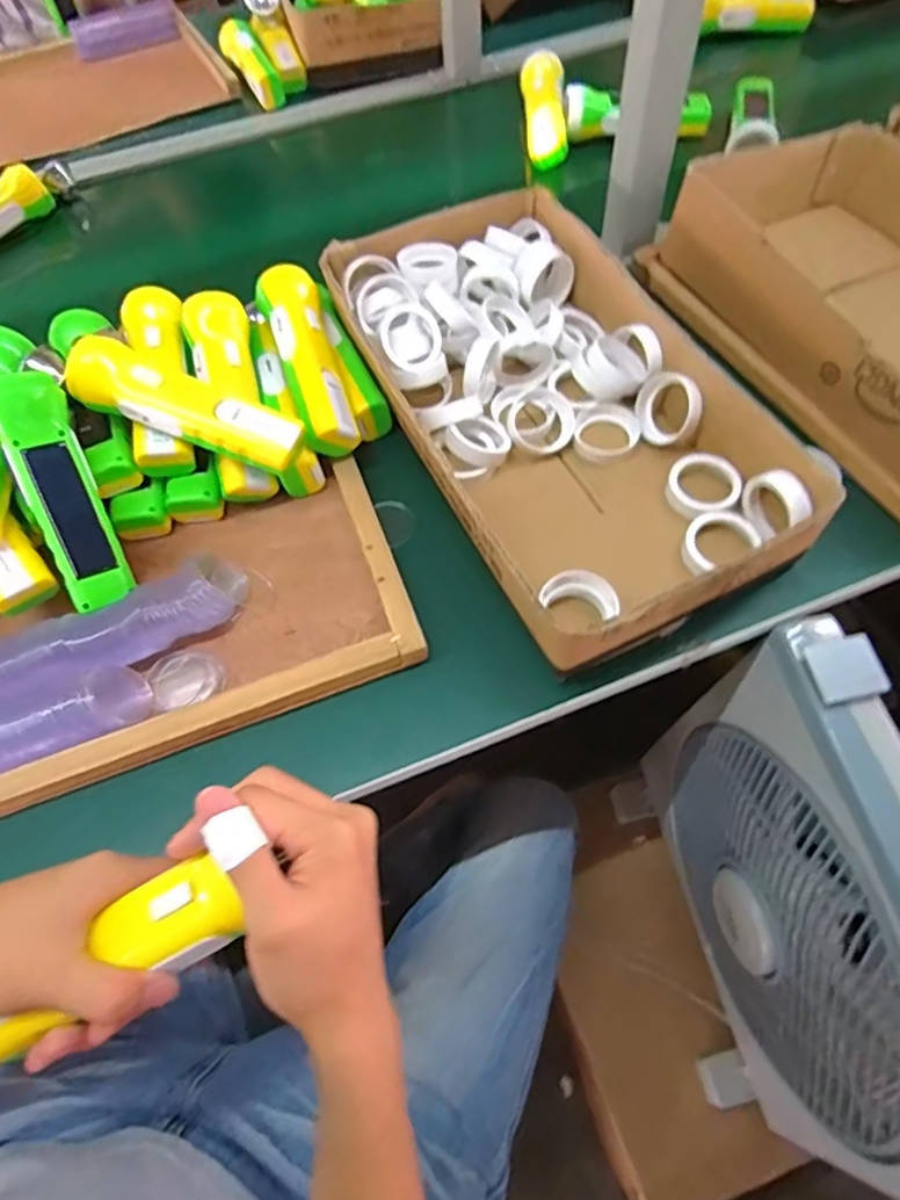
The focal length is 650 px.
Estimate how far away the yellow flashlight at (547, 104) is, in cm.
76.9
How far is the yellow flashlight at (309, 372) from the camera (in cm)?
52.9
